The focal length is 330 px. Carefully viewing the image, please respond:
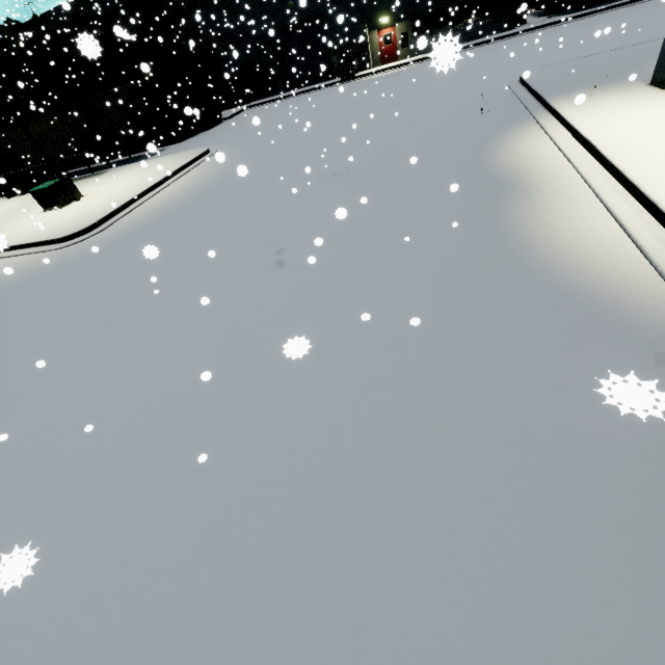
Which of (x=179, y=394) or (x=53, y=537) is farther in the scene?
(x=179, y=394)

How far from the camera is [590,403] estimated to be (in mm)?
3273

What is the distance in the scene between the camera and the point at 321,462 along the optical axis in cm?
350

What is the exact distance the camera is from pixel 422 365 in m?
4.13

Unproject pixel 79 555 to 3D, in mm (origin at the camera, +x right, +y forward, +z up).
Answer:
(-2579, 3389, -2271)

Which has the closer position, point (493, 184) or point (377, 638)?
point (377, 638)

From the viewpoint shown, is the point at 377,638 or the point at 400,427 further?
the point at 400,427

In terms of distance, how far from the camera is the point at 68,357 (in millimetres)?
6289

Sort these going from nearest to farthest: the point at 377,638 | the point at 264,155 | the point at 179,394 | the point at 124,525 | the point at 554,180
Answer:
the point at 377,638, the point at 124,525, the point at 179,394, the point at 554,180, the point at 264,155

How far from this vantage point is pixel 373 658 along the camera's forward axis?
234cm

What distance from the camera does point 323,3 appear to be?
1062 inches

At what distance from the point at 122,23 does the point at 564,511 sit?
36.0 metres

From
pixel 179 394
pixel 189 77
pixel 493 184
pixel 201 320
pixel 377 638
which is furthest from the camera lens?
pixel 189 77

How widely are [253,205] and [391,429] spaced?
8915mm

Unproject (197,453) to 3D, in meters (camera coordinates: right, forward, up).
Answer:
(-1.60, 3.96, -1.44)

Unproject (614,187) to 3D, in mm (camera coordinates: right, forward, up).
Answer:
(5041, 5941, 2590)

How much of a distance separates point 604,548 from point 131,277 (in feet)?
31.8

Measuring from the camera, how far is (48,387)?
5734 mm

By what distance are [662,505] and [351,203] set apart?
7846 millimetres

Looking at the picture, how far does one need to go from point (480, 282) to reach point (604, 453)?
280cm

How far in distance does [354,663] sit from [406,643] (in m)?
0.39

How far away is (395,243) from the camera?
649 cm

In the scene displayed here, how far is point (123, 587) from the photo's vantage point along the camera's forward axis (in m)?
3.07
